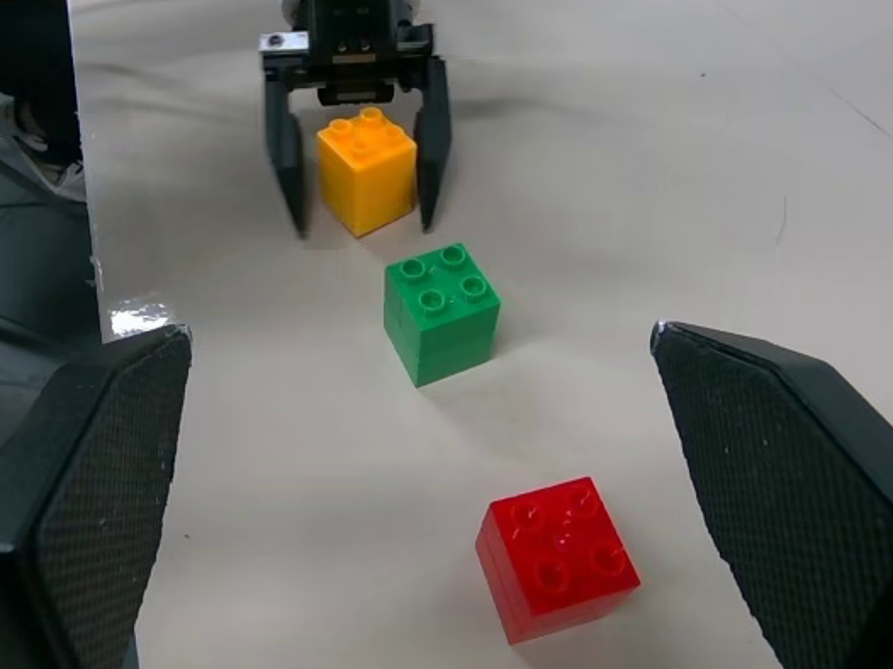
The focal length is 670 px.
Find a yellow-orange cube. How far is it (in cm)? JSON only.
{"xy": [364, 153], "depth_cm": 26.4}
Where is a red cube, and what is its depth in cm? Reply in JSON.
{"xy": [549, 547], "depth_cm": 17.1}
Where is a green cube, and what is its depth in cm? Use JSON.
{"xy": [443, 306], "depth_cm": 22.0}
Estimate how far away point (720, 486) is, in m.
0.083
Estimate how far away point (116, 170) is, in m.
0.322
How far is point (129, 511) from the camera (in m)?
0.075
